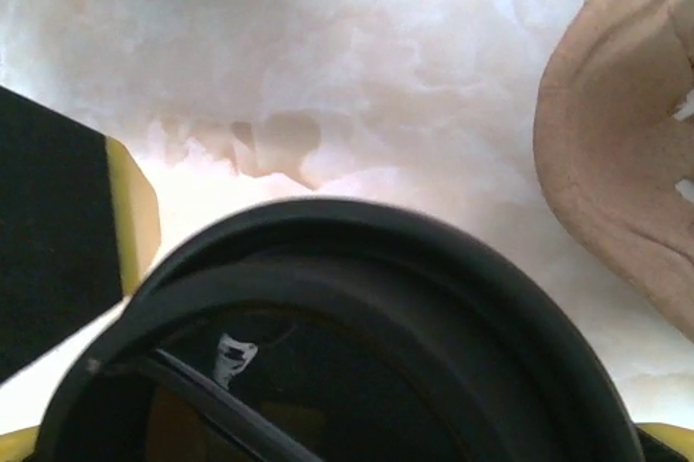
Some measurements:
Prompt: When rendering a z-buffer whose values increase with distance from the camera, which has the smaller value, the brown pulp cup carrier at (670, 125) or the black lid at (337, 390)?
Response: The black lid.

Prompt: If the brown pulp cup carrier at (670, 125) were slid straight toward the black lid at (337, 390), would it move right or left across the image?
Response: Left.

Prompt: If the brown pulp cup carrier at (670, 125) were spun around to face directly toward the black lid at (337, 390), which side of the picture would it be facing, left or right?
Response: Left.

